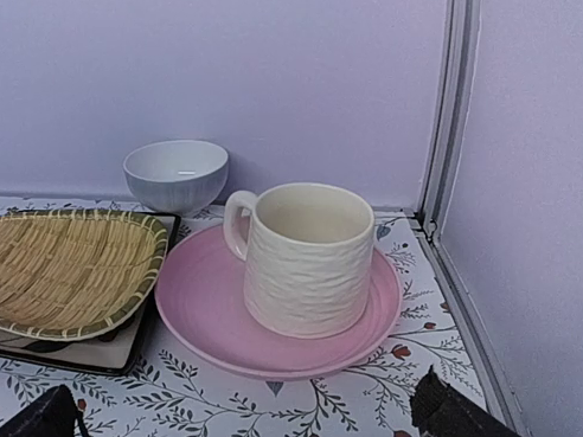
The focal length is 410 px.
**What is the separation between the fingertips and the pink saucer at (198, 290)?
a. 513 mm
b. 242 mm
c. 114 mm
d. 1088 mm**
b

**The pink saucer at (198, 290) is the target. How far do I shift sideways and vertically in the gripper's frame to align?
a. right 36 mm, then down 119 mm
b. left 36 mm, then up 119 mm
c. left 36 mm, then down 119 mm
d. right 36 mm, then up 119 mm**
c

